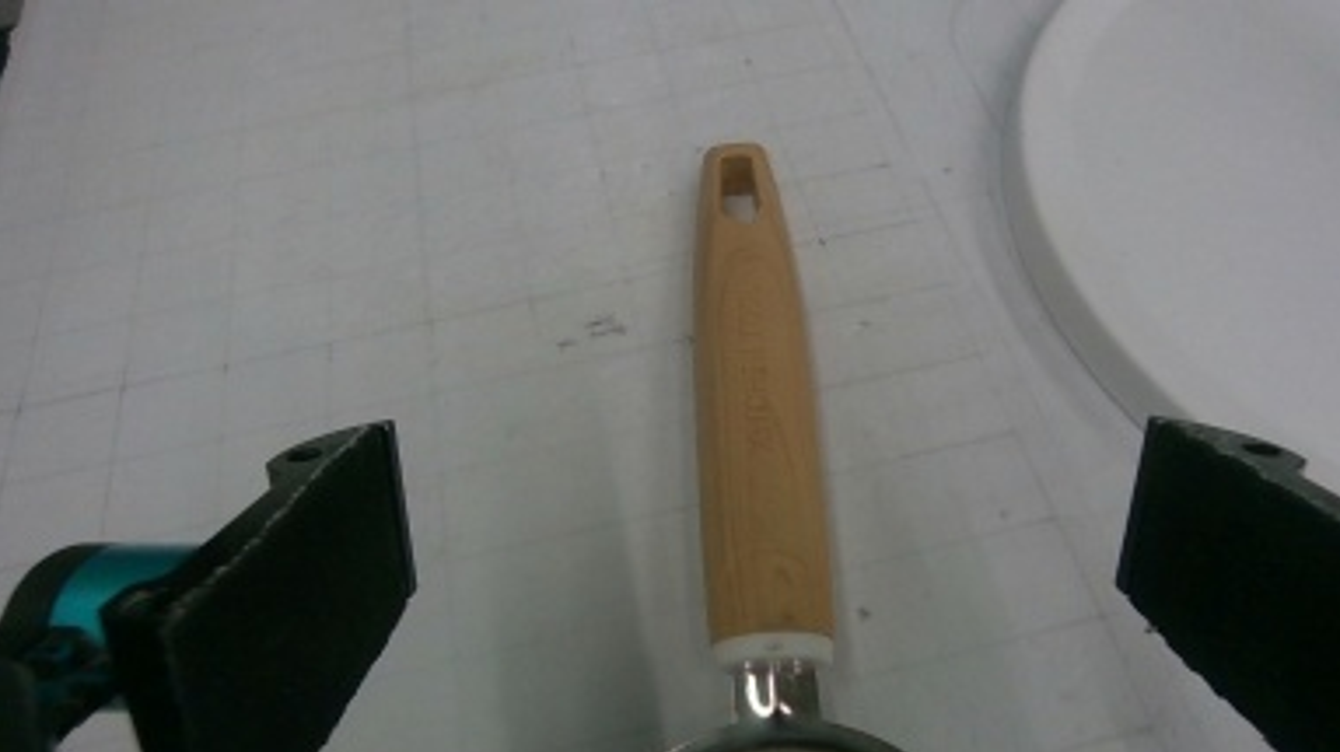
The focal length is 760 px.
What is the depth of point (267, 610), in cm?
6.3
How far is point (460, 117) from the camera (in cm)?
20.8
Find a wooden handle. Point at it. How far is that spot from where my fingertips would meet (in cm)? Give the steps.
Where the fingertips would meet: pixel (742, 463), depth ≈ 11.2 cm
Wooden handle: pixel (767, 557), depth ≈ 12.8 cm
Forward = object depth - fingertip depth = 12.8 - 11.2 = 1.6 cm
Right of the fingertips ≈ 0.6 cm
Down from the fingertips ≈ 1.7 cm
Total distance = √(forward² + right² + down²) = √(1.6² + 0.6² + 1.7²) = 2.4 cm
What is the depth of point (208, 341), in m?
0.18
